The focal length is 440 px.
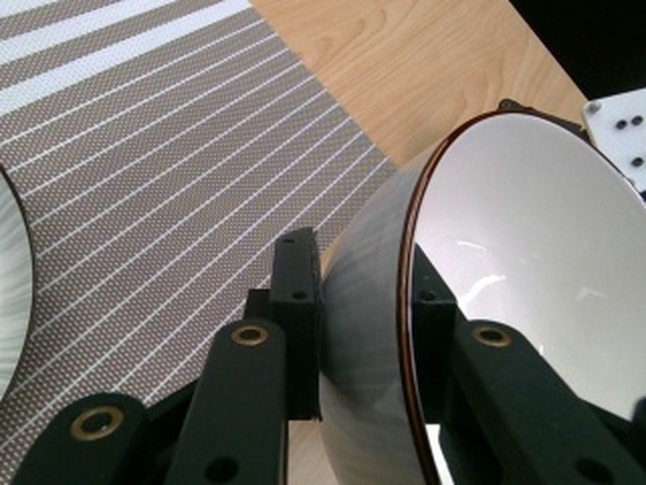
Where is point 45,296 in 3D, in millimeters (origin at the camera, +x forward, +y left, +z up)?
(180, 117, -23)

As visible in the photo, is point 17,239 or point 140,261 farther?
point 140,261

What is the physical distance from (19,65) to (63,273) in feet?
0.35

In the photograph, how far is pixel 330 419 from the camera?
0.09 m

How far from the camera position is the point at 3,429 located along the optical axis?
6.24 inches

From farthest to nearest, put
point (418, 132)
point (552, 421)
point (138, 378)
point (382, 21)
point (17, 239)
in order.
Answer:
point (382, 21)
point (418, 132)
point (138, 378)
point (17, 239)
point (552, 421)

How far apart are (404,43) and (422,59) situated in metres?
0.02

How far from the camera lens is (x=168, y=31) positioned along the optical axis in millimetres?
257

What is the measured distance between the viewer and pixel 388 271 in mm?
80

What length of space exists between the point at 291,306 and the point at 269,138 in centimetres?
20.5

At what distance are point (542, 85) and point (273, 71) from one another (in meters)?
0.33

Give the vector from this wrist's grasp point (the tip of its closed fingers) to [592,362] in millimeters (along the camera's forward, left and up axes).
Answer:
(53, -96, -37)

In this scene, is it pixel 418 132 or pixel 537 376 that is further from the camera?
pixel 418 132

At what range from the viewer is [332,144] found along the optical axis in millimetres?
291

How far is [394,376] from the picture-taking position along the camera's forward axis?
7.2cm

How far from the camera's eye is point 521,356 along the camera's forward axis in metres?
0.07

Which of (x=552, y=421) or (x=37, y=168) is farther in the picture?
(x=37, y=168)

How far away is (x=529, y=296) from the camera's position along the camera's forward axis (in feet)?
0.57

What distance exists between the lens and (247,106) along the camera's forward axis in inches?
10.54

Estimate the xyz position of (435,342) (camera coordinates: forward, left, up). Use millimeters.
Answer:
(79, -20, -18)

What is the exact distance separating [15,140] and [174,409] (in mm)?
187

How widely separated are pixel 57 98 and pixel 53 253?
0.08 meters

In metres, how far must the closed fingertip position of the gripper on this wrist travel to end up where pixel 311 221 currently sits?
0.15

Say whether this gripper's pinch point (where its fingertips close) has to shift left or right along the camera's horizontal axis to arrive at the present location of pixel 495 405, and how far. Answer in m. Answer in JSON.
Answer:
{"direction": "right", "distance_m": 0.018}

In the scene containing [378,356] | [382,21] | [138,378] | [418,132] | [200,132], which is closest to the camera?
[378,356]

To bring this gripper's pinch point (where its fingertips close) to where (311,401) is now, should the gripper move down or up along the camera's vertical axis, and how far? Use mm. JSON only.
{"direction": "down", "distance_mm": 22}

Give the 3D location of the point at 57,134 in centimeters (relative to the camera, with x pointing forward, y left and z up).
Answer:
(20.4, 12.8, 5.2)
